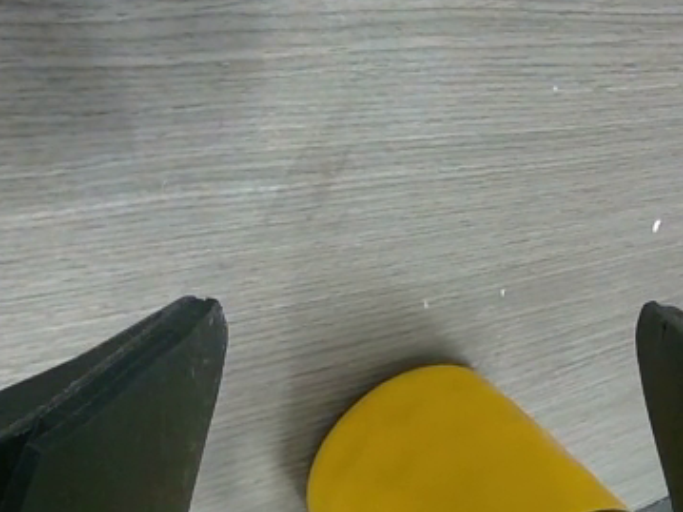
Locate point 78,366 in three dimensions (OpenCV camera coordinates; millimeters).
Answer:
(-35, 15, 107)

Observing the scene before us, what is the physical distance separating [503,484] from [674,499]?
9.8 centimetres

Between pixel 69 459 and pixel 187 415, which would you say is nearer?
pixel 69 459

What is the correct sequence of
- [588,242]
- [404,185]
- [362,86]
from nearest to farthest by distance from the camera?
1. [362,86]
2. [404,185]
3. [588,242]

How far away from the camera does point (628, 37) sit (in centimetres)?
24.3

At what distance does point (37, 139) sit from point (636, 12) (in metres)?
0.187

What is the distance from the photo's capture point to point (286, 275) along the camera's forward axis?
22.7cm

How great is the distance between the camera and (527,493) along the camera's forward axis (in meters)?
0.211

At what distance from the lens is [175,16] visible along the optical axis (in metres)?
0.179

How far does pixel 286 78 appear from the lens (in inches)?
7.78

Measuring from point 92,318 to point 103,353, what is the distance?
99 millimetres

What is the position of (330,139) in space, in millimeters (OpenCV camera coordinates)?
(-3, -33, 212)

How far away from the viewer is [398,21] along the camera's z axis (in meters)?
0.203

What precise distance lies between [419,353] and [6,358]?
13.1 cm

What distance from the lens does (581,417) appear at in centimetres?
34.0

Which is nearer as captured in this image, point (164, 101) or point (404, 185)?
point (164, 101)

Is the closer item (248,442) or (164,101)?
(164,101)

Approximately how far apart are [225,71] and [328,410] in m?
0.124

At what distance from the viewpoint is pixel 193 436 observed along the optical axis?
13.6 cm

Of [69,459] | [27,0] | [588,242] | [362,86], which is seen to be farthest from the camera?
[588,242]

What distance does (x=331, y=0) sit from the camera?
0.632ft

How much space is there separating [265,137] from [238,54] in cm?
2.4

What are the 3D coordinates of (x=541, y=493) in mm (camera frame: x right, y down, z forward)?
(57, 68, 211)
